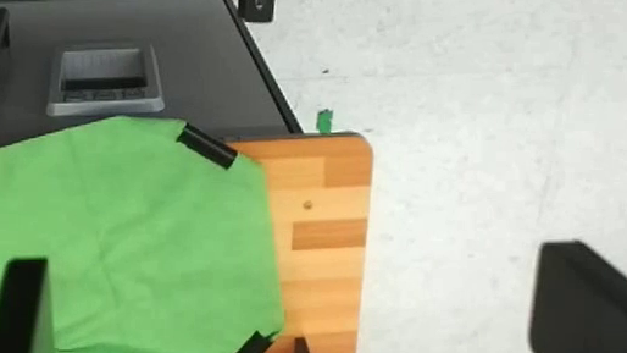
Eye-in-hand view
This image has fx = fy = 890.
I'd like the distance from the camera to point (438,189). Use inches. 56.4 inches.
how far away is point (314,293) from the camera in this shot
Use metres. 0.791 metres.
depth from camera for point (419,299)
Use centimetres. 152.0 centimetres.
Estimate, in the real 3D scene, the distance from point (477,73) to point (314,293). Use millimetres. 660 millimetres.
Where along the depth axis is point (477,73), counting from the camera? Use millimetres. 1357 millimetres.
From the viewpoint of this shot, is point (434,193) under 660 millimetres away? No.
